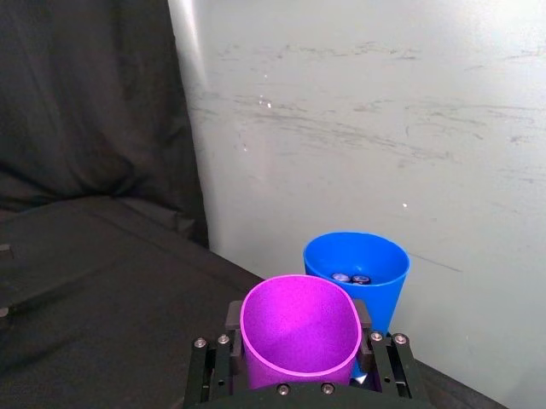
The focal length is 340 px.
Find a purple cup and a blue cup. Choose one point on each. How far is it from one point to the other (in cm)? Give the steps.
Purple cup: at (300, 323), depth ≈ 16.9 cm
Blue cup: at (351, 253), depth ≈ 23.8 cm
Difference in the image plane ≈ 4.9 cm
Depth difference = 23.8 − 16.9 = 6.9 cm
Total distance = √(difference in the image plane² + depth difference²) = √(4.9² + 6.9²) = 8.5 cm
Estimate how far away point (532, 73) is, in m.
0.41
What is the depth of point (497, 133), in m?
0.45
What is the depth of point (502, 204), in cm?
47.6
